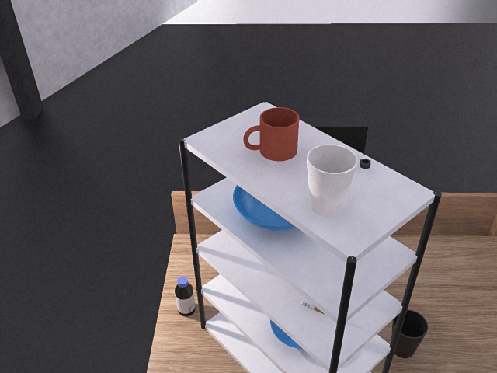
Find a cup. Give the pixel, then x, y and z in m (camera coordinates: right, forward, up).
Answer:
[411,329], at (0.446, 1.374, -0.393)

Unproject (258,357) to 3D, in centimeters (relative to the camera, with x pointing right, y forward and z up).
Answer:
(2.6, 135.0, -46.0)

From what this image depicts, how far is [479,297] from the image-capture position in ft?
4.969

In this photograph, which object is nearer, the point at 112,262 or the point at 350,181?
the point at 350,181

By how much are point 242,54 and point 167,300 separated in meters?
3.687

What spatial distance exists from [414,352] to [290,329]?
1.615 ft

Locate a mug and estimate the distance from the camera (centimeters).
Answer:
(275, 137), 94.0 centimeters

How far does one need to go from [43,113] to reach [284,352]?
135.98 inches

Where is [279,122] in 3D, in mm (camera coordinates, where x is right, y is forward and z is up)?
(63, 1003, 128)

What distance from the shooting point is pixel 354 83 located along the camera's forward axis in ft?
14.202

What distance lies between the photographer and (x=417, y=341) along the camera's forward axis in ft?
4.240

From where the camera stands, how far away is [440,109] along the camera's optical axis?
13.042 feet

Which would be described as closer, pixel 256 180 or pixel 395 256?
pixel 256 180

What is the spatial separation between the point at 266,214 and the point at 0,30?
3192 mm

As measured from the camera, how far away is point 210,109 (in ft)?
13.167

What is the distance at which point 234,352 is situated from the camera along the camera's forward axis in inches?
53.63

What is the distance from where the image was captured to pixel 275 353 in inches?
46.43

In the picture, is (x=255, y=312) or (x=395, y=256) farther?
(x=255, y=312)

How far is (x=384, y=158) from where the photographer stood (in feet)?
11.371
